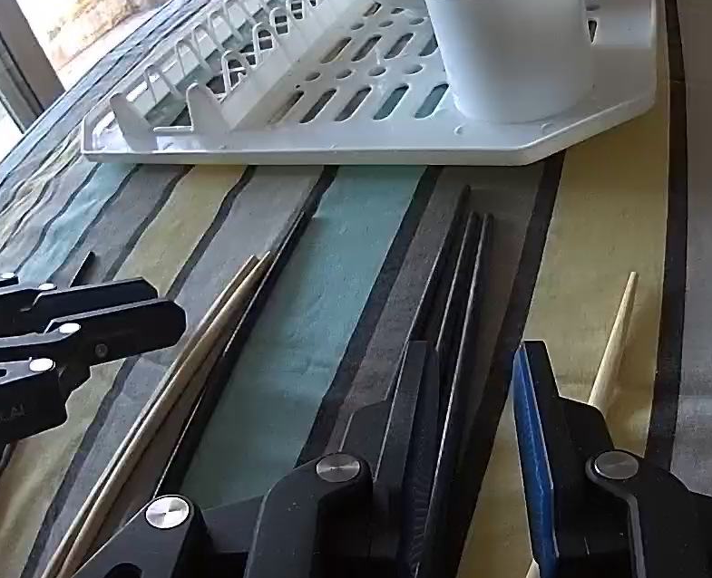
The depth offset of the spot at (65, 163) relative to the spot at (85, 522) is 21 cm.
The camera's distance to the spot at (679, 141) is greater than its distance to the spot at (452, 405) by 3 cm.
From the viewpoint, the spot at (317, 122) is farther than the spot at (666, 149) by approximately 8 cm.
The 3D distance between the spot at (197, 539) and the spot at (317, 122) comes to 24 cm.
